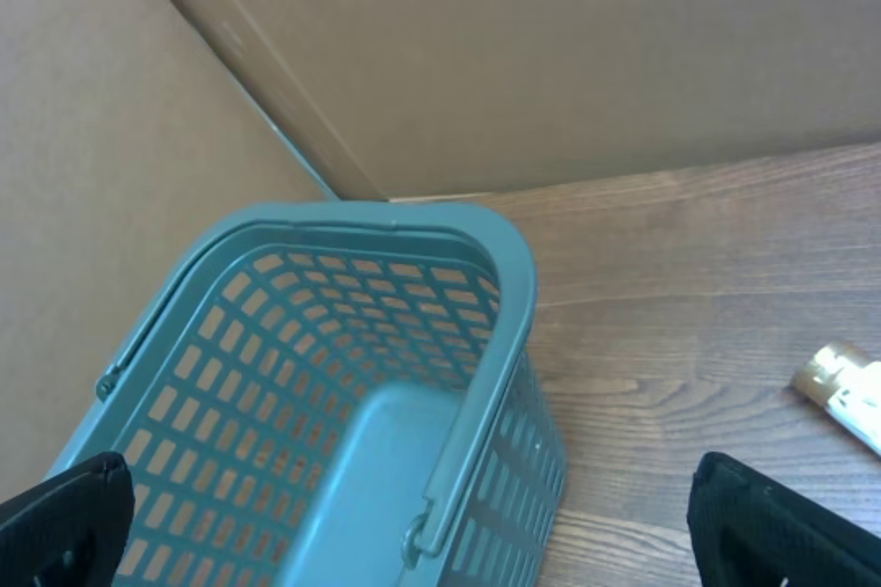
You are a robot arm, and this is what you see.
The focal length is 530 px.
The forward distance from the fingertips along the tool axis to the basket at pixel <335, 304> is 34.4 cm.
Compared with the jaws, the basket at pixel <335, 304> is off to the left.
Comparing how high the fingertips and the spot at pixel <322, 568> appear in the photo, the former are higher.
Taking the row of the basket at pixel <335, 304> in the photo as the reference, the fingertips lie below it.
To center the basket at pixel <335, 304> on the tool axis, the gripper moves 5.6 cm to the left and 14.0 cm down.
